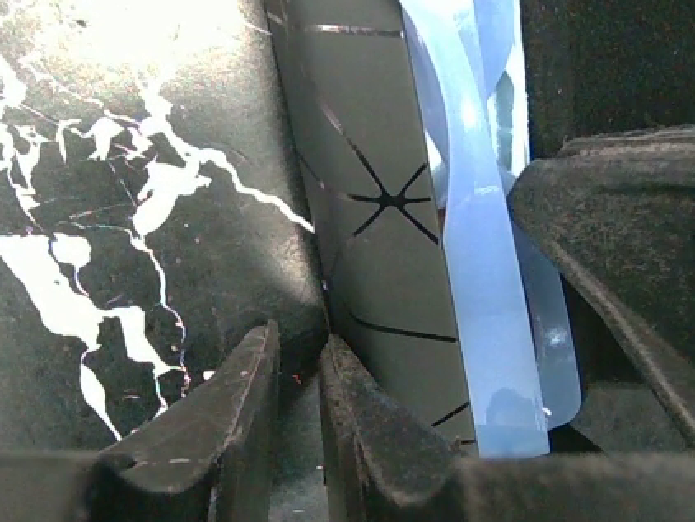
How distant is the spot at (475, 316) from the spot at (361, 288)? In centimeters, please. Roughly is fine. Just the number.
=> 2
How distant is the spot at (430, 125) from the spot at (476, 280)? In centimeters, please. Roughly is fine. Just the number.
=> 3
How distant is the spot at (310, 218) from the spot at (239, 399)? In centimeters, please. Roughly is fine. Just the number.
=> 5
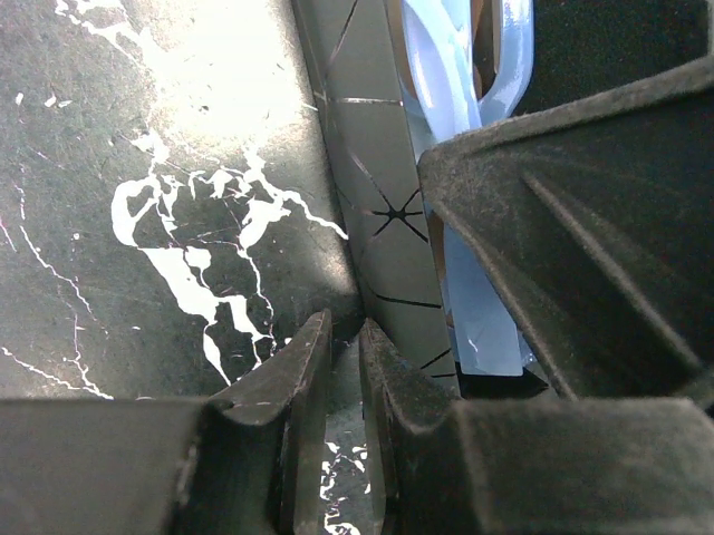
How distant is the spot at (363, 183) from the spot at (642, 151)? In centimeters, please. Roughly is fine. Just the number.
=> 7
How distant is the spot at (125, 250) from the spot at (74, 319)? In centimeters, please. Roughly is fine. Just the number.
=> 3
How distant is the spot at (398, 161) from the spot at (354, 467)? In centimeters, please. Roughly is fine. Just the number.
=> 12
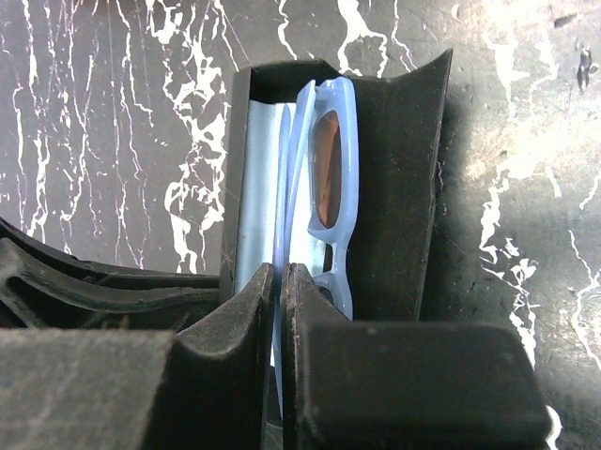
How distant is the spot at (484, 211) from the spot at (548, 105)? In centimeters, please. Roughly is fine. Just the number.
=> 4
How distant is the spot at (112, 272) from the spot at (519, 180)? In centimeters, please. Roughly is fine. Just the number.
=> 18
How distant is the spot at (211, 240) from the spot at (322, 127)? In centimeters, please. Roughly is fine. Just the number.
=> 11
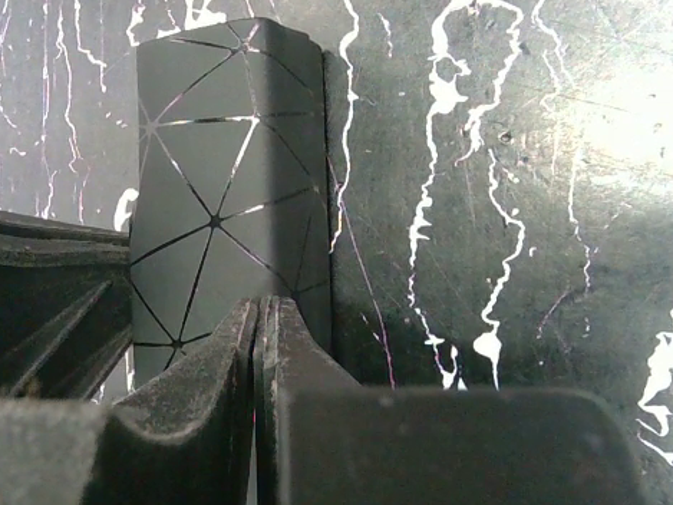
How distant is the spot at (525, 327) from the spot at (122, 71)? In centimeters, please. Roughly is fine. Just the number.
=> 18
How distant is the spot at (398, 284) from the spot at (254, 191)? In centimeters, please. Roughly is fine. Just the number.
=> 5
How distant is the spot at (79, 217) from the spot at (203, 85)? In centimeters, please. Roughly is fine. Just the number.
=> 12
